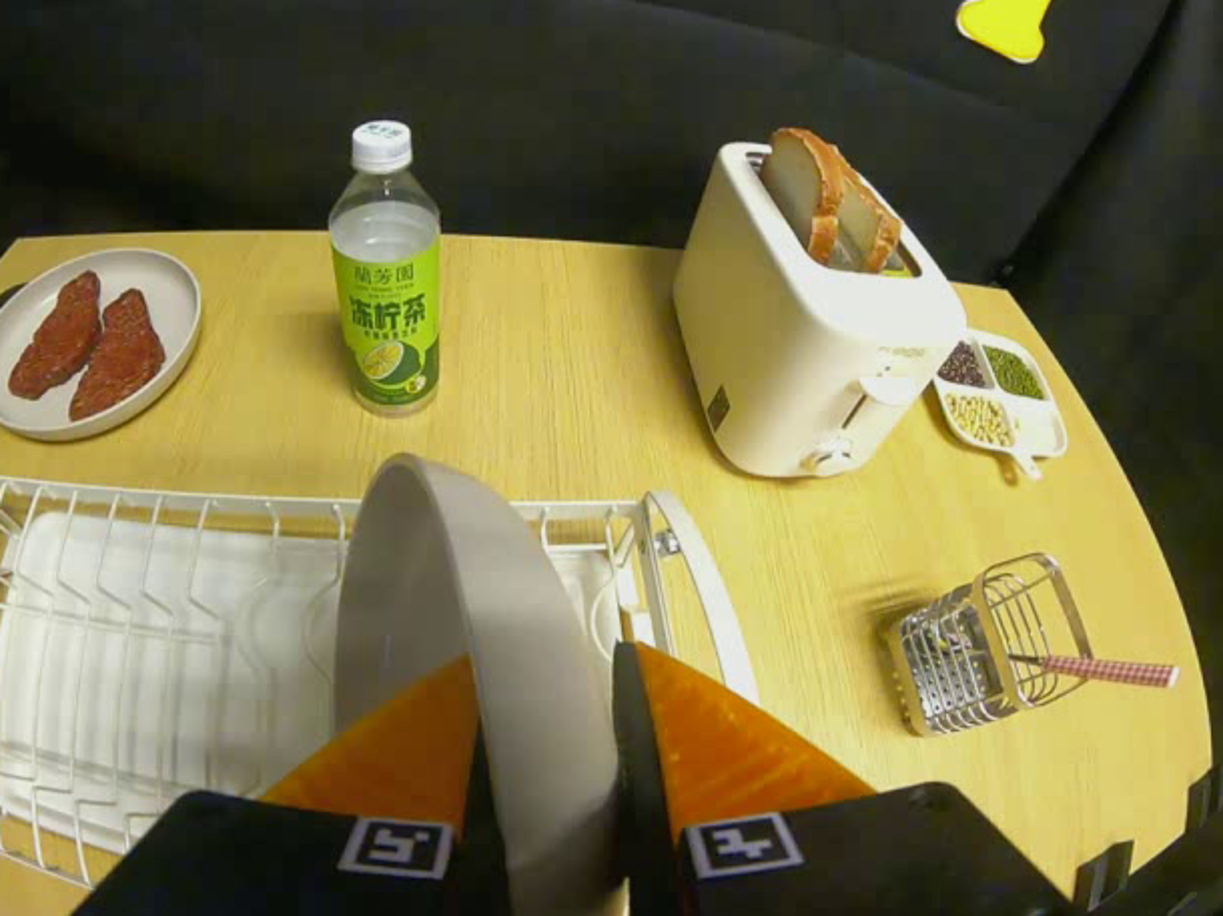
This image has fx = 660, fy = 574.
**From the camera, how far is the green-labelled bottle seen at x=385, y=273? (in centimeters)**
About 33.3 cm.

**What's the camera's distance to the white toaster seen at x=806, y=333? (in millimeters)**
About 336 mm from the camera.

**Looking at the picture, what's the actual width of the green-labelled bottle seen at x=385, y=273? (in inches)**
About 2.3 in, judging by the image.

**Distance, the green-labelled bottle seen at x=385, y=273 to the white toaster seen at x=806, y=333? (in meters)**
It's about 0.227 m.

